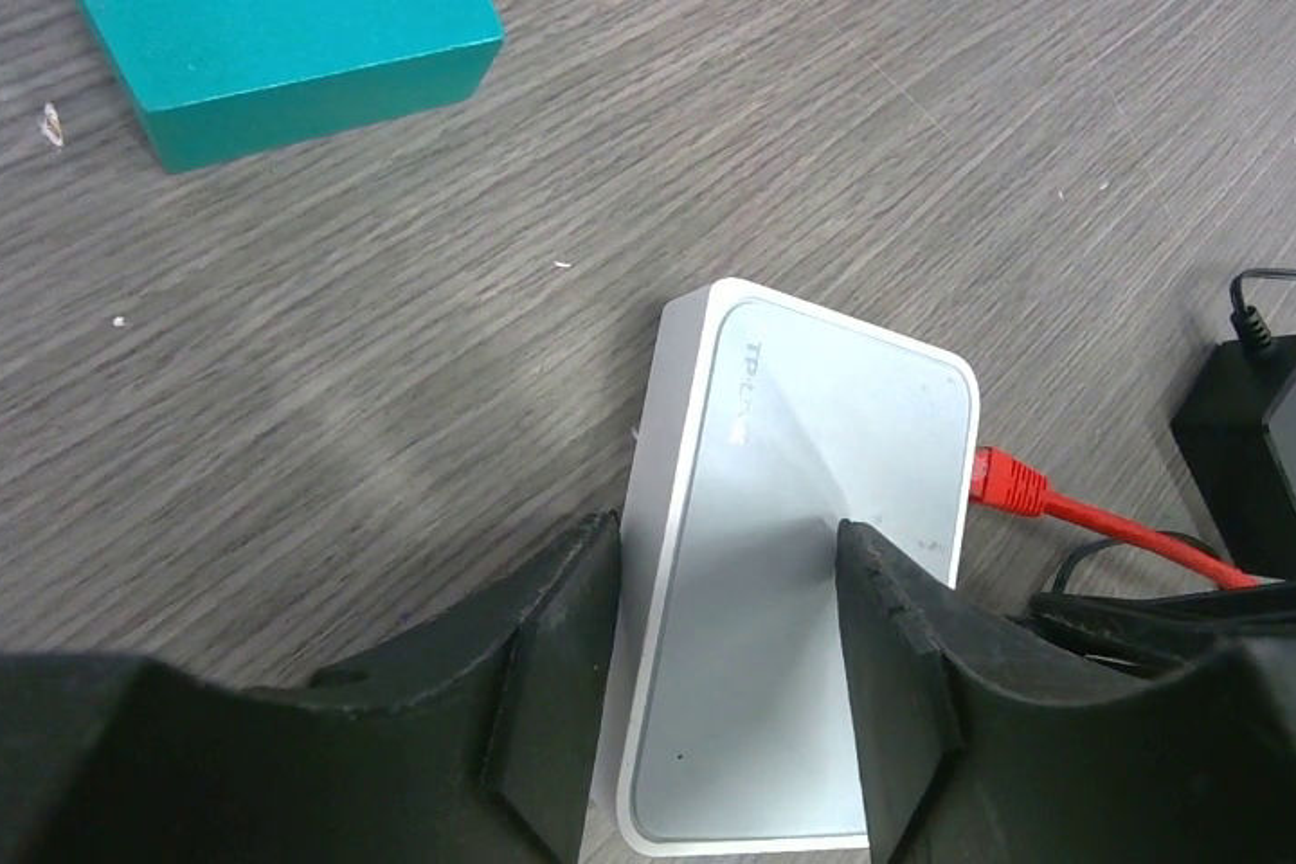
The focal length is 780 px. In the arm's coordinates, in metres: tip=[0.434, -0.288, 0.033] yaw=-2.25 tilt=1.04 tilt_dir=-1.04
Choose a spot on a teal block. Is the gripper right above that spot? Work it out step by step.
Teal block: pixel (252, 76)
Spot straight below the gripper: (724, 530)
Offset right in the picture ≈ -0.079 m
Offset up in the picture ≈ 0.062 m
Picture right, in the arm's axes = (cos(yaw), sin(yaw)) = (cos(-2.25), sin(-2.25)) = (-0.628, -0.778)
Picture up, in the arm's axes = (-sin(yaw), cos(yaw)) = (0.778, -0.628)
Move = offset right × picture right + offset up × picture up = -0.079 × (-0.628, -0.778) + 0.062 × (0.778, -0.628) = (0.098, 0.023) m
New position = tip + move = (0.434, -0.288) + (0.098, 0.023) = (0.532, -0.265) m
Length of the move = √(0.098² + 0.023²) = 0.101 m
Lined up (within 0.02 m)? 0.101 ≥ 0.02, so no
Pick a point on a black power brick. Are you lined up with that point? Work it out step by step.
Black power brick: pixel (1264, 422)
Spot straight below the gripper: (724, 530)
Offset right in the picture ≈ 0.177 m
Offset up in the picture ≈ 0.027 m
Picture right, in the arm's axes = (cos(yaw), sin(yaw)) = (cos(-2.25), sin(-2.25)) = (-0.628, -0.778)
Picture up, in the arm's axes = (-sin(yaw), cos(yaw)) = (0.778, -0.628)
Move = offset right × picture right + offset up × picture up = 0.177 × (-0.628, -0.778) + 0.027 × (0.778, -0.628) = (-0.090, -0.155) m
New position = tip + move = (0.434, -0.288) + (-0.090, -0.155) = (0.344, -0.443) m
Length of the move = √((-0.090)² + (-0.155)²) = 0.179 m
Lined up (within 0.02 m)? 0.179 ≥ 0.02, so no
